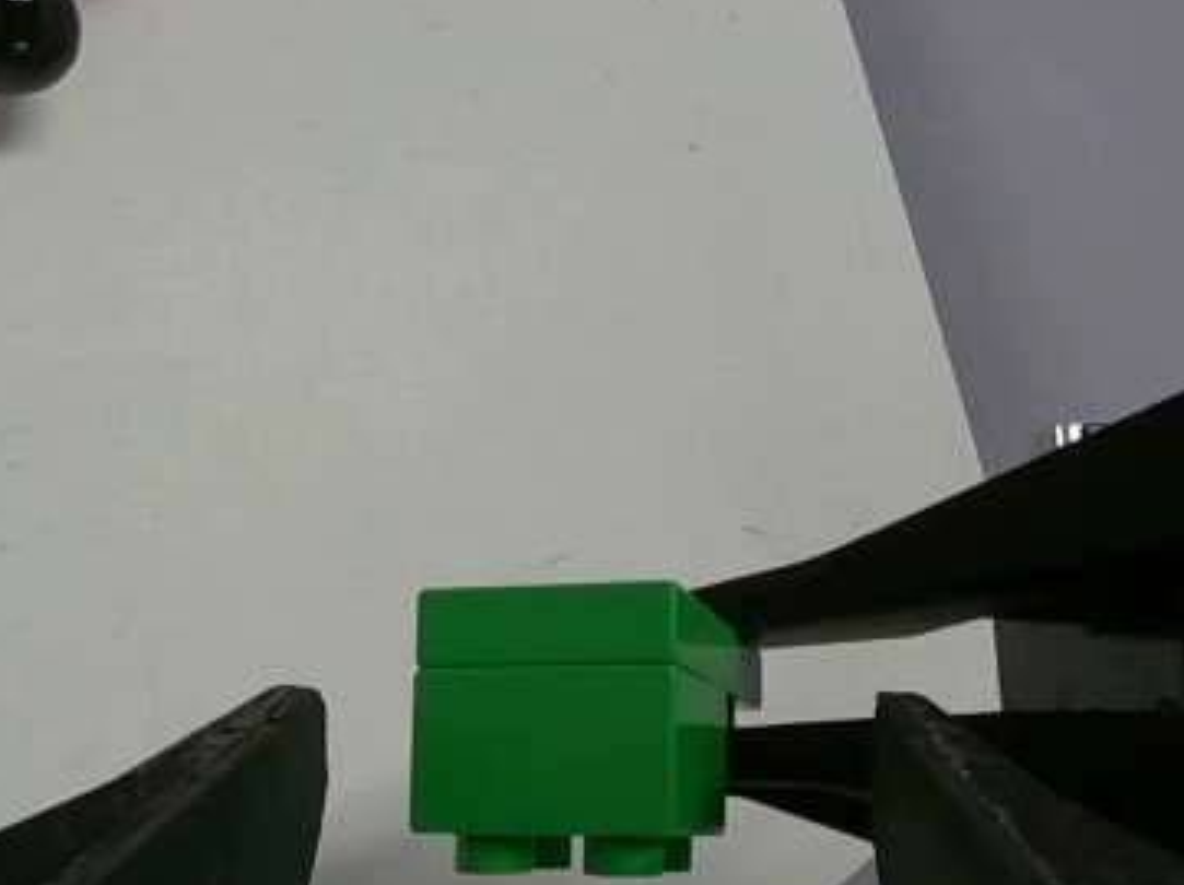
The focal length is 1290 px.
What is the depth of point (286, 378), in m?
0.34
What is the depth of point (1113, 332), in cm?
69.6
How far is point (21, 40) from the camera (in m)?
0.27
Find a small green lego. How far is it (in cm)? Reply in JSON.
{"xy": [572, 706], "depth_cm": 14.8}
